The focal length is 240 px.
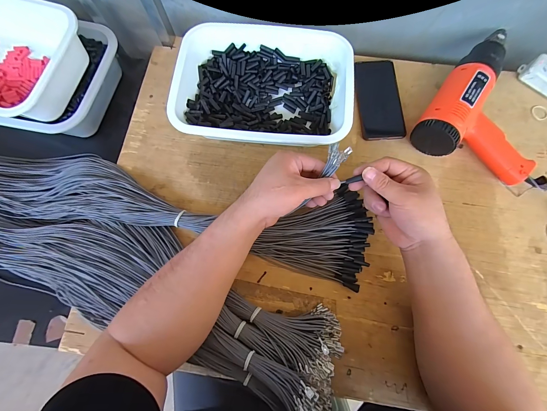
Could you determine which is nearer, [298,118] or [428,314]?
[428,314]

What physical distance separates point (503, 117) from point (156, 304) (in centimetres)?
64.8

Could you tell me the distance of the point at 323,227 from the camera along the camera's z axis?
15.30 inches

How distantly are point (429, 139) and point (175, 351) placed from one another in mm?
482

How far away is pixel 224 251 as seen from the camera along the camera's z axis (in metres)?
0.301

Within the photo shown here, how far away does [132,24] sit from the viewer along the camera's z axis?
0.552m

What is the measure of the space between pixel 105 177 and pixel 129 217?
0.089 metres

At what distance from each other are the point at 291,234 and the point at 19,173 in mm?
524

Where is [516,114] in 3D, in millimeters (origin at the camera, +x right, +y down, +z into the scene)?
(450, -168, 452)

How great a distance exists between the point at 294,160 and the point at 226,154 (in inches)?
6.81

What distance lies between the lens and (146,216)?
396 mm

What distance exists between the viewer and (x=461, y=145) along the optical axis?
0.442 m

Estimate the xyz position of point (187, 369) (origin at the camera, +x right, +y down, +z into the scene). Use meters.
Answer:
(-0.127, 0.242, 0.360)

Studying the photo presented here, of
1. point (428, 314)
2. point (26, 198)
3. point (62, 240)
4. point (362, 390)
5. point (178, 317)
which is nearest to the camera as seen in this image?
point (178, 317)

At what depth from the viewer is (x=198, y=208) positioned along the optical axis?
1.384 ft

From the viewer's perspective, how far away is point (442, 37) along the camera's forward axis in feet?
1.636

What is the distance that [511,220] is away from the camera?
406mm

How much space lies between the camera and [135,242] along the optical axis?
386 mm

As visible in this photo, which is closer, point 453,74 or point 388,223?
point 388,223

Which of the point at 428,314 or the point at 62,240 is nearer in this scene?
the point at 428,314

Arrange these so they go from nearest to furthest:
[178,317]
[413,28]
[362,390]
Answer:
[178,317], [362,390], [413,28]

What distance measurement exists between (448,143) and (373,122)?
12.2 centimetres

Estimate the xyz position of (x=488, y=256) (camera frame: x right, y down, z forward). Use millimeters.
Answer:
(351, 83, 398)
